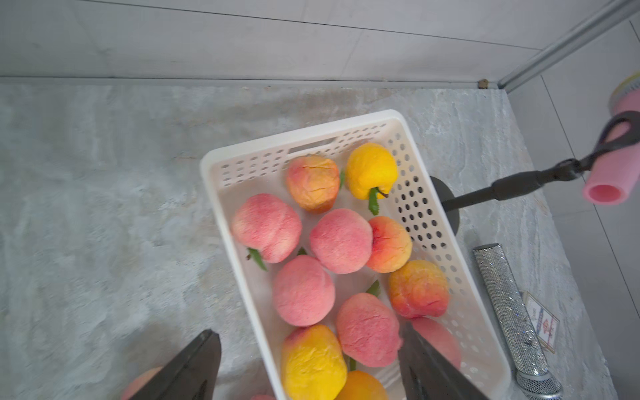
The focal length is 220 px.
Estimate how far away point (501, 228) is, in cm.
41.6
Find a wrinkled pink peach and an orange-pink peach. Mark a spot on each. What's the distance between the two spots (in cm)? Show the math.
Wrinkled pink peach: at (265, 224), depth ~ 21.9 cm
Orange-pink peach: at (418, 288), depth ~ 26.5 cm
Difference across the image ~ 18.8 cm
Depth difference = 26.5 - 21.9 = 4.6 cm
Total distance = sqrt(difference across the image**2 + depth difference**2) = sqrt(18.8**2 + 4.6**2) = 19.4 cm
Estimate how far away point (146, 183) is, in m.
0.255
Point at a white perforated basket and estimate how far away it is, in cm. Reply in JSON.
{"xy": [243, 170], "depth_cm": 24.4}
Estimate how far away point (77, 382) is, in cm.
20.6
